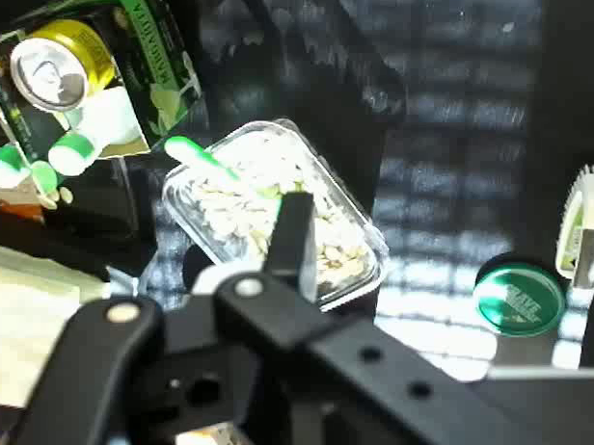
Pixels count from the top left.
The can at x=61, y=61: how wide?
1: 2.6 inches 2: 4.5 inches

1

